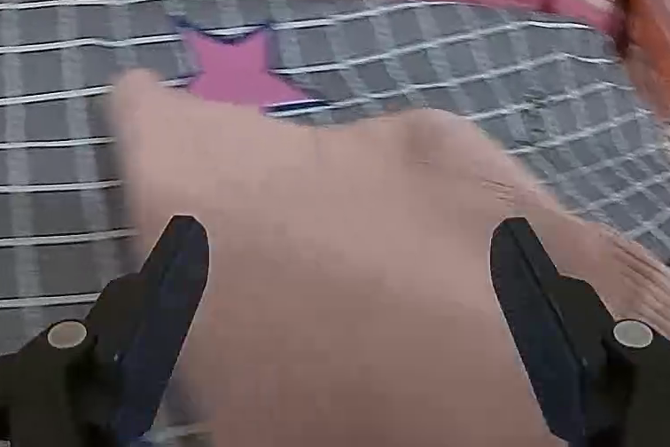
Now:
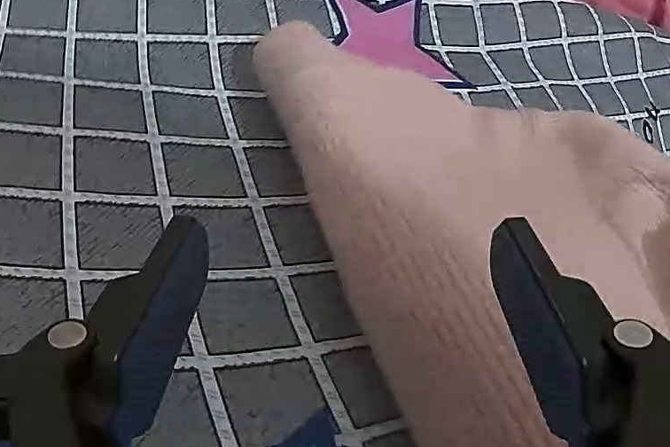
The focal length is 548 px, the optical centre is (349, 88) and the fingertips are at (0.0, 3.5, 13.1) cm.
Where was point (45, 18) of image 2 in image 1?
out of view
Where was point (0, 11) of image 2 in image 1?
out of view
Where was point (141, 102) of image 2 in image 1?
[9, 158]
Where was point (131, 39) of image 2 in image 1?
[1, 103]
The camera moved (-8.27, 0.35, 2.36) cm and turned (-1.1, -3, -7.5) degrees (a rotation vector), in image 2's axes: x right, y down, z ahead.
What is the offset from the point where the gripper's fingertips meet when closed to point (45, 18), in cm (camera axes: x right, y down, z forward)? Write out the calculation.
In image 1: out of view, so can't triangulate
Depth by eye ≈ 27.8 cm
Right of the camera ≈ -17.5 cm
Down from the camera ≈ -4.0 cm
From the fingertips = (right, down, depth) - fingertips = (-17.5, -4.0, 27.8) - (0.0, 3.5, 13.1) = (-17.5, -7.5, 14.7) cm
Between the fingers? no
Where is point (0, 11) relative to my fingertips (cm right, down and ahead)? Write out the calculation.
In image 1: out of view, so can't triangulate
Depth by eye ≈ 26.6 cm
Right of the camera ≈ -20.1 cm
Down from the camera ≈ -4.4 cm
From the fingertips = (right, down, depth) - fingertips = (-20.1, -4.4, 26.6) - (0.0, 3.5, 13.1) = (-20.1, -7.9, 13.5) cm
Between the fingers? no
